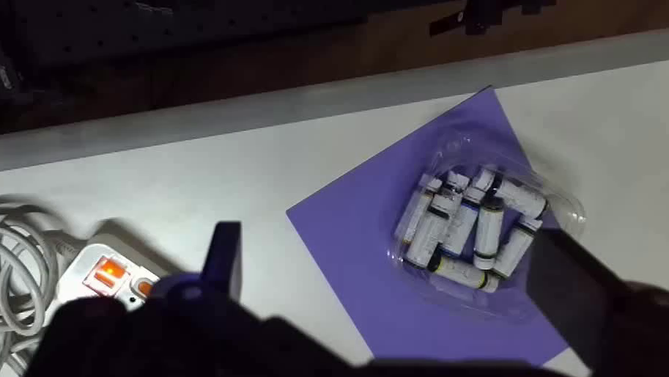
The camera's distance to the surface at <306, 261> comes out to 585 millimetres.
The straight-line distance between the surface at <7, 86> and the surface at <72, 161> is 92 millimetres.
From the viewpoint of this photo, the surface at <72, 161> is 514 millimetres away.
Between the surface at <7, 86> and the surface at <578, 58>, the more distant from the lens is the surface at <578, 58>.
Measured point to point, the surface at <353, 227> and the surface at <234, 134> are 164 millimetres apart.
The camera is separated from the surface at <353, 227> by 590 millimetres.
